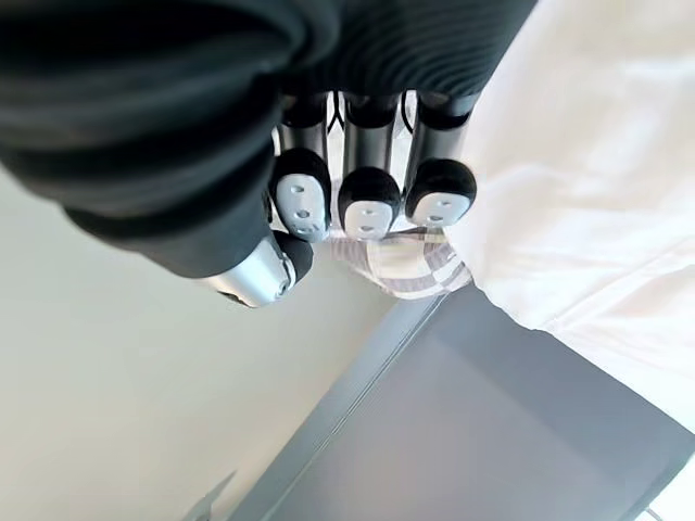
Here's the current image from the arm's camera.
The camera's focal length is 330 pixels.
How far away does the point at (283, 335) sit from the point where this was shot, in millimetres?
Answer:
Looks like 958 millimetres.
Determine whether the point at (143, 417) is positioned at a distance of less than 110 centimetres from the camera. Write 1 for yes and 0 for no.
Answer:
1
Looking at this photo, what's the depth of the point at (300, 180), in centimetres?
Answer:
The camera is 11.7 centimetres from the point at (300, 180).
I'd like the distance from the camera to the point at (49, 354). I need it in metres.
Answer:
Approximately 0.588 metres.
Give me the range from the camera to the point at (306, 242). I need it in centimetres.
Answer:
Somewhere near 14.3 centimetres.
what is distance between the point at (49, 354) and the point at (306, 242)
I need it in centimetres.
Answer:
I'd say 69.4 centimetres.
